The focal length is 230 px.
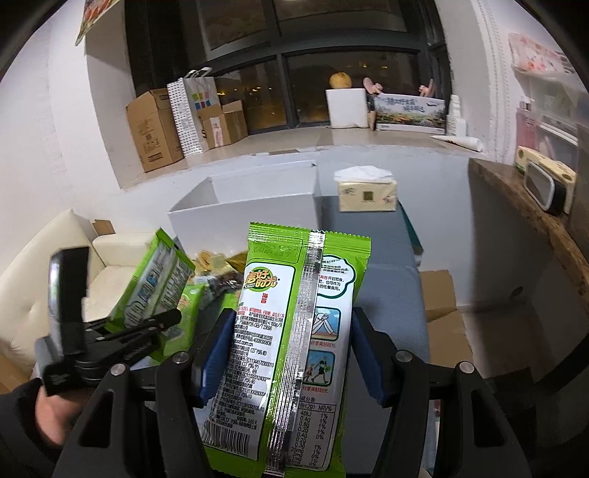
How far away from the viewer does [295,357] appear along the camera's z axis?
9.3 cm

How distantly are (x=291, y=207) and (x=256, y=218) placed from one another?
64mm

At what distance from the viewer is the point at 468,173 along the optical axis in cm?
48.9

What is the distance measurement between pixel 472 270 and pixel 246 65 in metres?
1.417

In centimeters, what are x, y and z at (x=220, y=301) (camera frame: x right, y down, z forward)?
(-11.4, 7.7, 35.1)

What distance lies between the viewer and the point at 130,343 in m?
0.132

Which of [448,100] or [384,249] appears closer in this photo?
[384,249]

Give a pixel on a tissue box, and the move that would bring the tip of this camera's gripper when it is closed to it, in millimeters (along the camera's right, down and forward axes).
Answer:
(368,193), offset (172, -171, 339)

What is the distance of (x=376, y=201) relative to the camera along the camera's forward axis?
0.477m

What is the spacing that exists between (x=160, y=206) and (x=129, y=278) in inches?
15.70

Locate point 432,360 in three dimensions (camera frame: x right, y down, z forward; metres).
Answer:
(0.427, 0.321, 0.527)

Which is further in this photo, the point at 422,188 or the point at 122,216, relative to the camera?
the point at 122,216

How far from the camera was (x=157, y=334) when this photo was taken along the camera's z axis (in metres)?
0.162

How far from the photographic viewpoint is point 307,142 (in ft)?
2.147

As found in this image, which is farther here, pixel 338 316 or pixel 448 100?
pixel 448 100

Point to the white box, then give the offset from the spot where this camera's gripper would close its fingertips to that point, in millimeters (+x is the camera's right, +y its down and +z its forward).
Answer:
[239, 217], offset (-88, -99, 247)

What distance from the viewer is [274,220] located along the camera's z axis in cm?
37.2

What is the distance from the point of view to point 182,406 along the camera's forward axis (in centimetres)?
4.9

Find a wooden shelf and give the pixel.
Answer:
(534, 206)

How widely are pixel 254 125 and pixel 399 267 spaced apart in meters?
1.091
